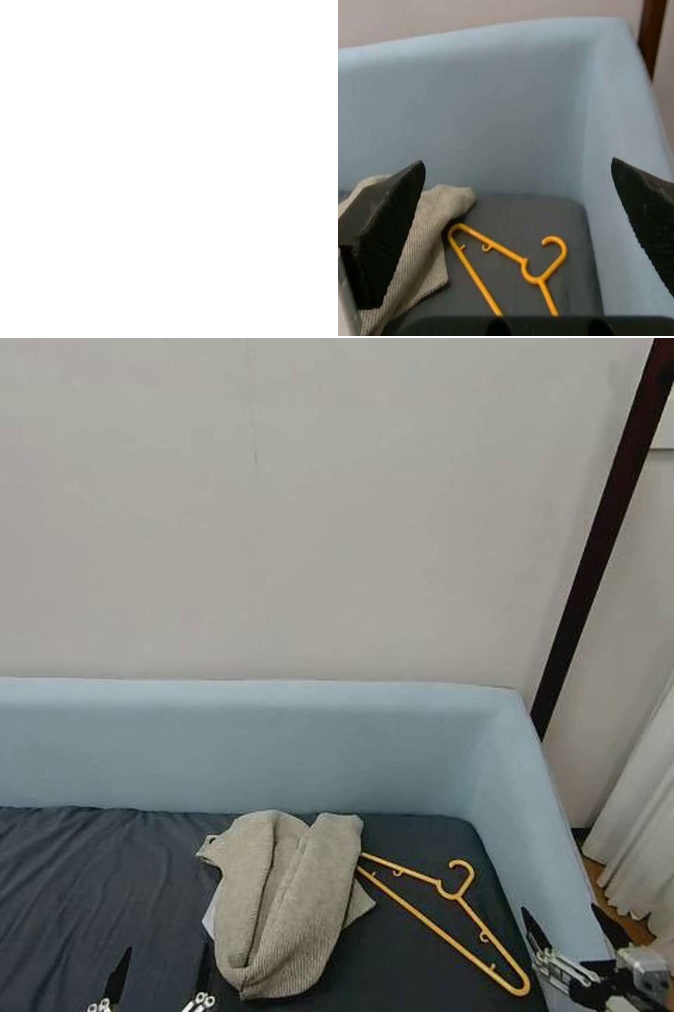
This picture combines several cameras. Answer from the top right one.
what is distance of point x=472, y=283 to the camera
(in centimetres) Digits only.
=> 47.3
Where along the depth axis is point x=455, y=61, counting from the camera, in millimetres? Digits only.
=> 651
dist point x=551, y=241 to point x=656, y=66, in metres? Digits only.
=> 0.565
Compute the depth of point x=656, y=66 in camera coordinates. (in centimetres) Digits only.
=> 73.9
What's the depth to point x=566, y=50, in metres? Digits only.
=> 0.591
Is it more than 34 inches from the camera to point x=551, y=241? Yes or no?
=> no
